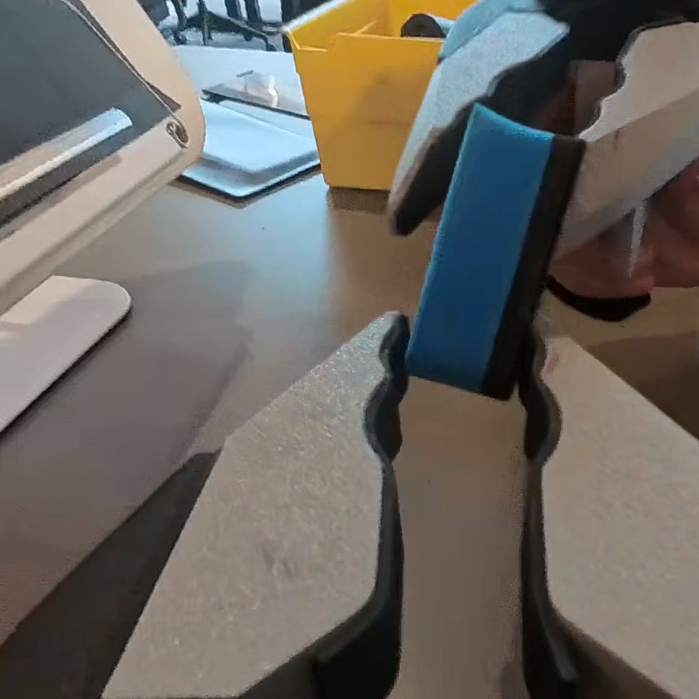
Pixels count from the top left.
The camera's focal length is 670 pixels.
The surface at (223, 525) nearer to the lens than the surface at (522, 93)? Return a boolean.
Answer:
True
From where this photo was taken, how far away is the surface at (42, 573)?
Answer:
242 millimeters, roughly.
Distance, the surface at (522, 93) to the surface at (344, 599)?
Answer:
~156 millimeters
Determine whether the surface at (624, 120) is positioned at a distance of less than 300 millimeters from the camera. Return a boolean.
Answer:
True
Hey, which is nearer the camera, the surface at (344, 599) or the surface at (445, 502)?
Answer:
It looks like the surface at (344, 599) is nearer.
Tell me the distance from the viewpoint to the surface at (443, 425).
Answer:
279 millimeters or so.
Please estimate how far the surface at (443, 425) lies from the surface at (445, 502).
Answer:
I get 43 millimeters.
